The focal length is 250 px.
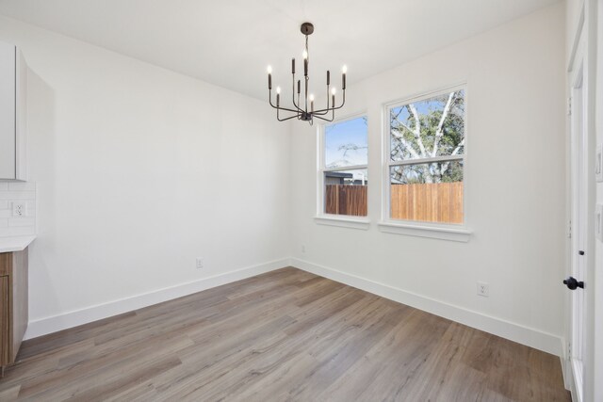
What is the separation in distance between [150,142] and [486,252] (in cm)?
363

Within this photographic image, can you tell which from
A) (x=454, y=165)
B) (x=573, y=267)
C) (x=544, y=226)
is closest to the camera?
(x=573, y=267)

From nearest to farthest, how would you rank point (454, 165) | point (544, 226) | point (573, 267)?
point (573, 267) → point (544, 226) → point (454, 165)

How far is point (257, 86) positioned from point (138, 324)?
3088mm

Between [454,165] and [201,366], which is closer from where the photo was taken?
[201,366]

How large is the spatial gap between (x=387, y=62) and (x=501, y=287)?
8.30 ft

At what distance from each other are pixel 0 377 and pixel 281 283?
252 cm

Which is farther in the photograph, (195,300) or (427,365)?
(195,300)

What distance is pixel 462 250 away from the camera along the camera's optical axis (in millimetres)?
2475

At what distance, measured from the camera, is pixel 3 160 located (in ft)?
6.25

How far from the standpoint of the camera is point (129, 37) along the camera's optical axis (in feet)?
7.86

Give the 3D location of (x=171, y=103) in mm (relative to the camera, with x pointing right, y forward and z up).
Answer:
(-1550, 3023, 1164)

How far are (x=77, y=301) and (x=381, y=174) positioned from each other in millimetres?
3464

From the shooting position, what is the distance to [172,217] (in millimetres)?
3066

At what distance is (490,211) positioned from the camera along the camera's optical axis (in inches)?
91.0

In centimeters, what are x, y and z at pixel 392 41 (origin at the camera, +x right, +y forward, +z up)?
(88, 247, 155)

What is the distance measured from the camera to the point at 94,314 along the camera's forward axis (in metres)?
2.53

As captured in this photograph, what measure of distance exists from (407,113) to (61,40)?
11.6ft

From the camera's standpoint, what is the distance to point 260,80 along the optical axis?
3.29m

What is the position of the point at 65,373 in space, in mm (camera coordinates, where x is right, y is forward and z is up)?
(-1687, 1820, -1233)

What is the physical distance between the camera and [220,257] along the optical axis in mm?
3500

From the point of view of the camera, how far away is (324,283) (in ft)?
11.6

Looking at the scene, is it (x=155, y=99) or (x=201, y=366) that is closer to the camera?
(x=201, y=366)
